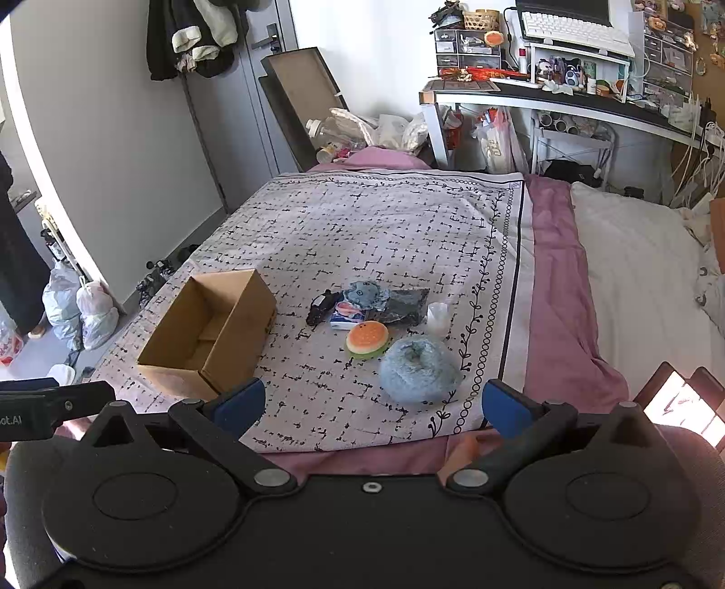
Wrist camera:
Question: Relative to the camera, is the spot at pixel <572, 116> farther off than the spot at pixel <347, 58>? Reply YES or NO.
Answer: NO

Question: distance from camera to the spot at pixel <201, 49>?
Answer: About 1.030 meters

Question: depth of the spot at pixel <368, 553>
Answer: About 0.039 meters

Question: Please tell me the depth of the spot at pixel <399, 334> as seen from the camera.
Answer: About 0.493 meters

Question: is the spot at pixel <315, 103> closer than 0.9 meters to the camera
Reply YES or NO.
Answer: NO

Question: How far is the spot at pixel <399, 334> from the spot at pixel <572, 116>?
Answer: About 1.028 meters

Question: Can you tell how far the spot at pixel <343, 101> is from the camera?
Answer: About 1.282 meters

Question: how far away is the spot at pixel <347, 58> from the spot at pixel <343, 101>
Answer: About 0.201 meters

